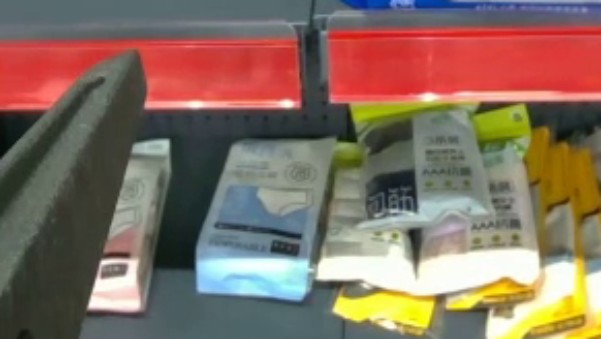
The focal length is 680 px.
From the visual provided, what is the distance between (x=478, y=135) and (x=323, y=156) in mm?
170

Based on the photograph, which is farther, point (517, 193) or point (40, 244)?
point (517, 193)

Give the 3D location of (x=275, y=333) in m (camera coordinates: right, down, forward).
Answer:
(-0.023, 0.157, 0.691)

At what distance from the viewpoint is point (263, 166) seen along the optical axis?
76.0 cm

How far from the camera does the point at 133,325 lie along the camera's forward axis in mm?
713

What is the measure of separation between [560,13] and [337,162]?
465 mm

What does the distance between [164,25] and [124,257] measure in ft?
1.327

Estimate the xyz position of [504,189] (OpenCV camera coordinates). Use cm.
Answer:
(20.5, 1.9, 68.0)

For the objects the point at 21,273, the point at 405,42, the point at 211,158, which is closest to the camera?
the point at 21,273

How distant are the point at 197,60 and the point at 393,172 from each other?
14.63 inches

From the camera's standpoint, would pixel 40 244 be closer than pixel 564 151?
Yes

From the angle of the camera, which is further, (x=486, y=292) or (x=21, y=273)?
(x=486, y=292)

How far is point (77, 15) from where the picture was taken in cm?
37.8

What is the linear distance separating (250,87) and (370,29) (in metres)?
0.071

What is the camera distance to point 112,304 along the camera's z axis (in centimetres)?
71.2

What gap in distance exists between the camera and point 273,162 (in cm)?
76.3

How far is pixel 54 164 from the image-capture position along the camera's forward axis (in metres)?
0.103

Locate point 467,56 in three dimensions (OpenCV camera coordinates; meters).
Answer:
(0.083, -0.056, 0.334)

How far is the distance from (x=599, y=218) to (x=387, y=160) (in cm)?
22.0

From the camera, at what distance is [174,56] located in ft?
1.180

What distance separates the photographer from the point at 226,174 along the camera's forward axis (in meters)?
0.758

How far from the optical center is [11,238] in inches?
3.56

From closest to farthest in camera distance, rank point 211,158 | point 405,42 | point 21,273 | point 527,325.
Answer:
1. point 21,273
2. point 405,42
3. point 527,325
4. point 211,158
